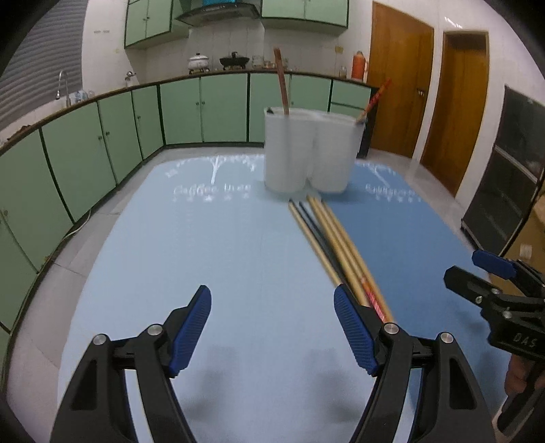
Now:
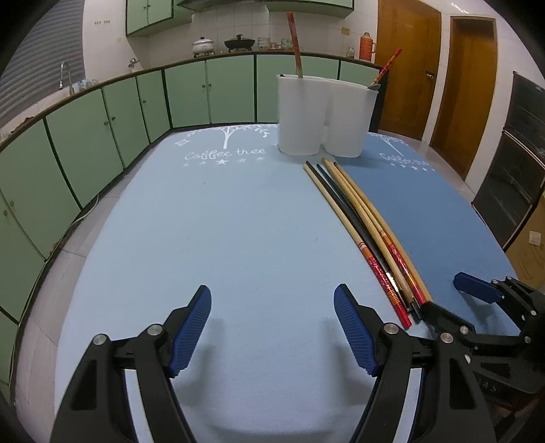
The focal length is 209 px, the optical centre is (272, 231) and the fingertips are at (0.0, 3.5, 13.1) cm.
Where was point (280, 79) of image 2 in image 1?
[267, 117]
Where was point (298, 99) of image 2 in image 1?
[284, 138]
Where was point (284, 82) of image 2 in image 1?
[271, 121]
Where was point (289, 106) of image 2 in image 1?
[275, 145]
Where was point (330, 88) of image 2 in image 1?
[316, 126]
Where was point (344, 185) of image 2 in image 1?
[326, 227]
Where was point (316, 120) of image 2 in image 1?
[302, 157]
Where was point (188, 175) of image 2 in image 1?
[177, 209]
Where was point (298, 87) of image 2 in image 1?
[284, 126]
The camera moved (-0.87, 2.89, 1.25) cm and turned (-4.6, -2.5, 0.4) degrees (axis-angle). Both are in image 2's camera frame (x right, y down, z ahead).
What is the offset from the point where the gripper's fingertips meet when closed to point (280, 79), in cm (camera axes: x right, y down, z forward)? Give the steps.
In image 1: (267, 117)
Lens distortion: too large to triangulate
Depth ≈ 22.6 cm
Right of the camera ≈ 1.1 cm
Down from the camera ≈ -20.3 cm
From the fingertips = (right, down, depth) − fingertips = (1.1, -20.3, 22.6) − (0.0, 3.5, 13.1) = (1.1, -23.8, 9.5) cm
Between the fingers? no
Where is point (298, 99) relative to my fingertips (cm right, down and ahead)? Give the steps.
In image 1: (284, 138)
Lens distortion: too large to triangulate
Depth ≈ 23.9 cm
Right of the camera ≈ 3.5 cm
Down from the camera ≈ -17.7 cm
From the fingertips = (right, down, depth) − fingertips = (3.5, -17.7, 23.9) − (0.0, 3.5, 13.1) = (3.5, -21.2, 10.8) cm
Between the fingers? no
